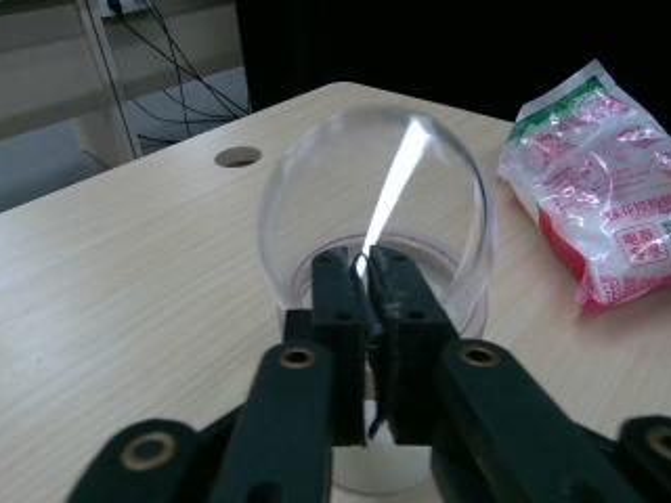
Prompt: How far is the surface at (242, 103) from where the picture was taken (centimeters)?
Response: 185.3cm

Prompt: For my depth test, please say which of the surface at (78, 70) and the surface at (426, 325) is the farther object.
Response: the surface at (78, 70)

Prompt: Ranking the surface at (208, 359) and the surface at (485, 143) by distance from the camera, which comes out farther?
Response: the surface at (485, 143)

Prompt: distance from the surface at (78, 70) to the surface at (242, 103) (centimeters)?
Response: 62.1cm

